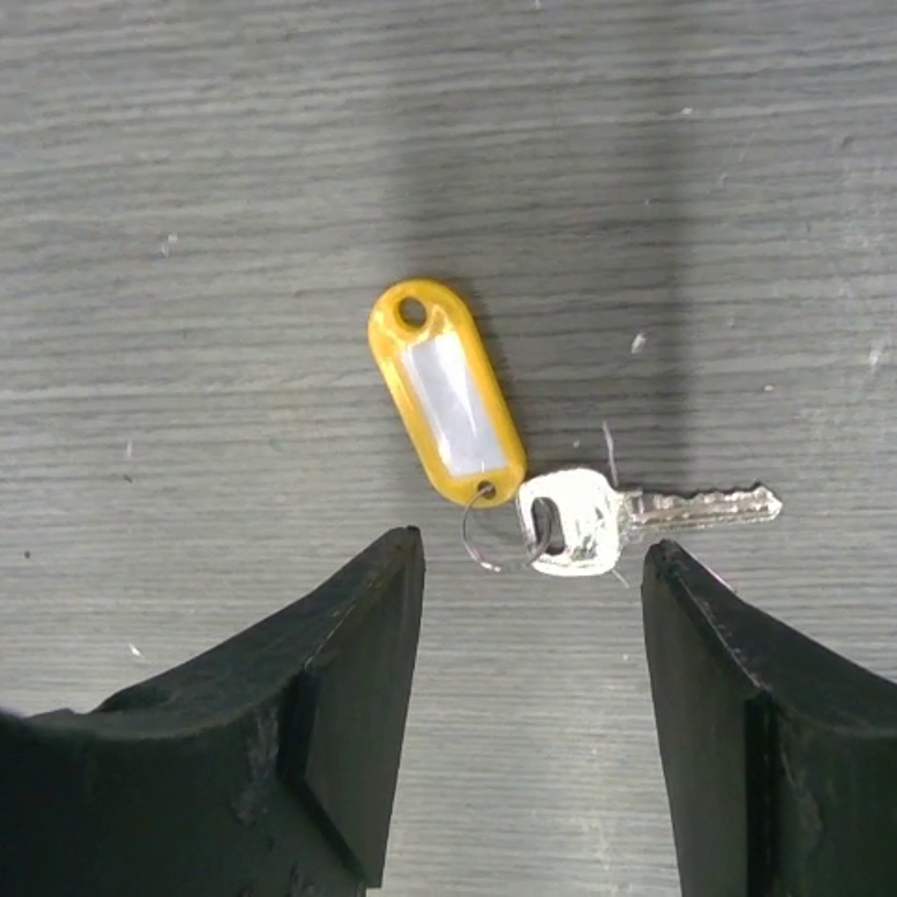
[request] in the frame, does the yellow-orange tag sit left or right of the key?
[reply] left
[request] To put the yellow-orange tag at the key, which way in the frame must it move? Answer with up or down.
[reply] down
